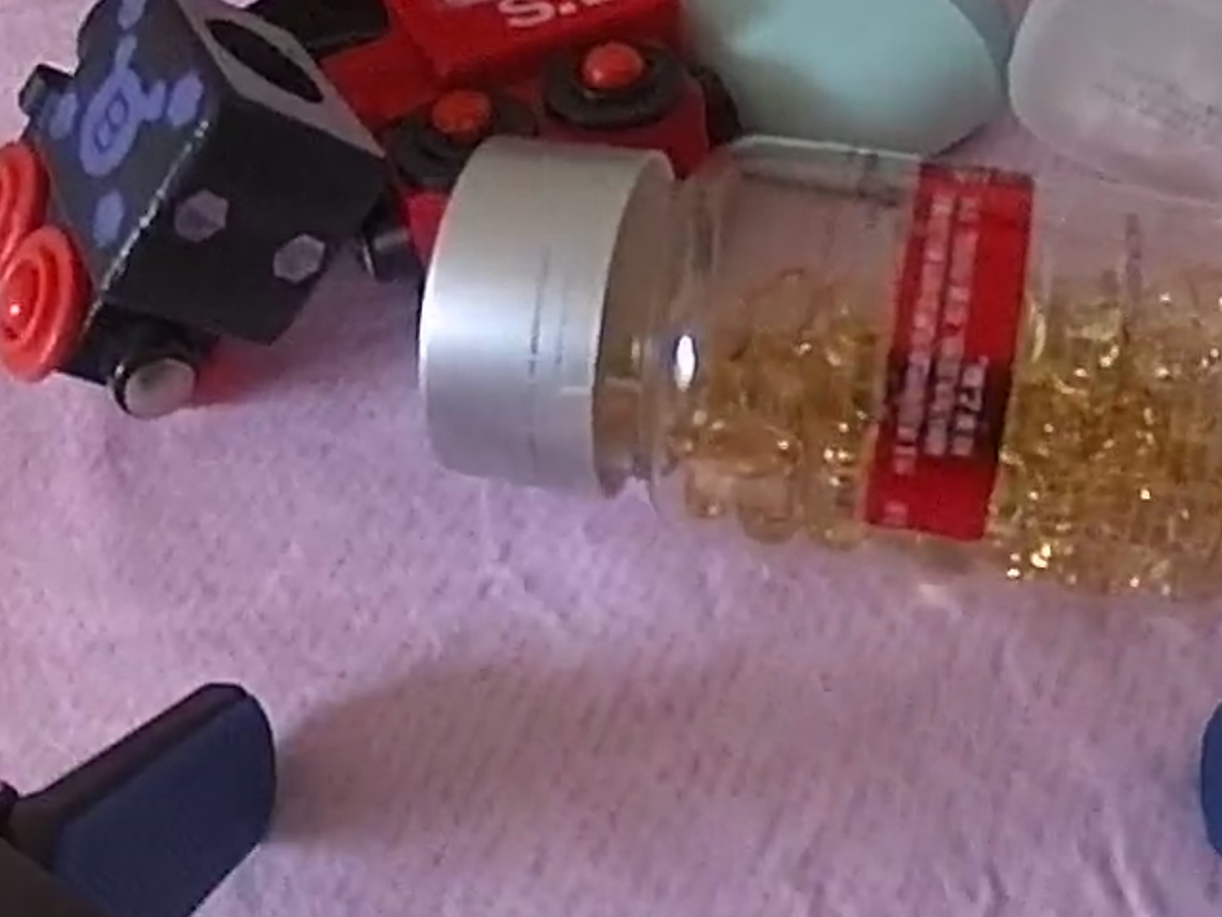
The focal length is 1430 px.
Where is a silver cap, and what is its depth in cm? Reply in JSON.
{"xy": [539, 222], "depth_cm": 14.4}
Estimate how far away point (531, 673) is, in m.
0.157
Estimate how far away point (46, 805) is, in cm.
9.8
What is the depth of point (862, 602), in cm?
16.2
